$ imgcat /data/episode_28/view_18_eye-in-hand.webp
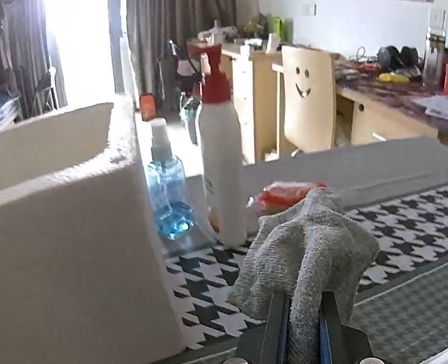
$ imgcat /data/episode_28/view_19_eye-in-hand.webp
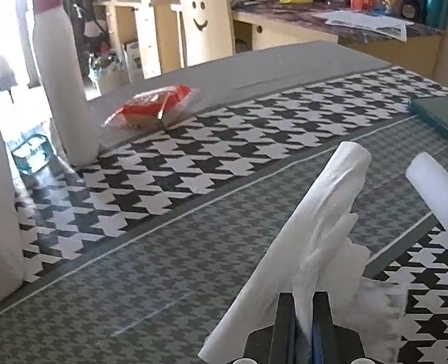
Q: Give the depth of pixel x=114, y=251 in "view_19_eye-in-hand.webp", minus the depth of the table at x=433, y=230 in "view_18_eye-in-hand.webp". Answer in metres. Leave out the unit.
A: -0.115
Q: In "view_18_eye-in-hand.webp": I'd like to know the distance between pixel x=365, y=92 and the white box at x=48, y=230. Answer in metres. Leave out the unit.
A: 0.919
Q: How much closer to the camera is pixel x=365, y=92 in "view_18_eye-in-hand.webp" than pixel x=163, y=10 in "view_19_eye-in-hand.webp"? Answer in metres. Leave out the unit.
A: 0.619
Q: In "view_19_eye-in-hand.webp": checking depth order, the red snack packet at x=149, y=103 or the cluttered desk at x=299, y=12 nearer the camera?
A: red snack packet
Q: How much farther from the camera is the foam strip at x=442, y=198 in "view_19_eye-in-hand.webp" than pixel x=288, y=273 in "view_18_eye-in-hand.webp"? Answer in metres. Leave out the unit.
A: 0.020
